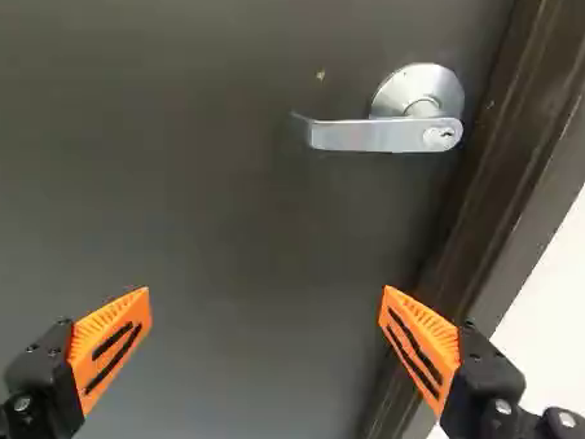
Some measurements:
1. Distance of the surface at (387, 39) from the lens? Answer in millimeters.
298 mm
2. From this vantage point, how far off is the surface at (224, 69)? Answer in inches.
11.6 in
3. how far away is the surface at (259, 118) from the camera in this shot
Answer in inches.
12.6 in
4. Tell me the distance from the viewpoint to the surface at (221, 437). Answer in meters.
0.672 m
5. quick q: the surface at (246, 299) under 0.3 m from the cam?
no
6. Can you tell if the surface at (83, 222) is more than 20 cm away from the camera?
yes
